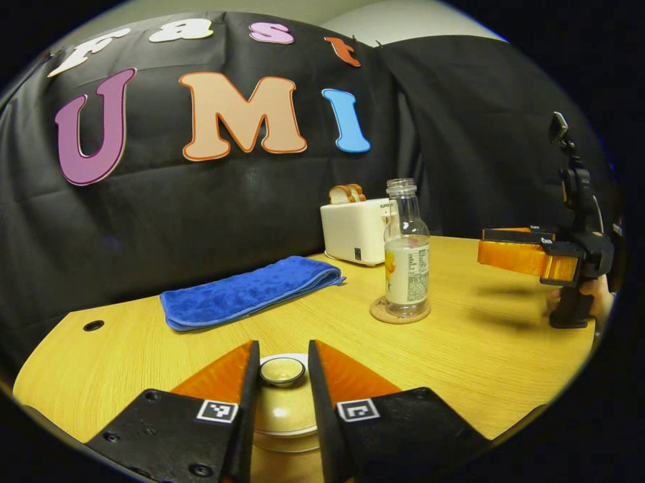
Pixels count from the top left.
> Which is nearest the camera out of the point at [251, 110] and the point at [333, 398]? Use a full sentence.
Comparing the point at [251, 110] with the point at [333, 398], the nearer to the camera is the point at [333, 398].
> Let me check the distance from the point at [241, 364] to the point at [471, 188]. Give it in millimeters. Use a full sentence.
Taking depth into account, the point at [241, 364] and the point at [471, 188] are 971 mm apart.
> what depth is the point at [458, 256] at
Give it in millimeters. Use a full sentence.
The point at [458, 256] has a depth from the camera of 525 mm.
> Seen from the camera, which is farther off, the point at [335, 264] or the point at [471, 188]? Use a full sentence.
Of the point at [335, 264] and the point at [471, 188], the one with the larger depth is the point at [471, 188].
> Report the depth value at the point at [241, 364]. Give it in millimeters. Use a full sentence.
In this image, the depth of the point at [241, 364] is roughly 110 mm.
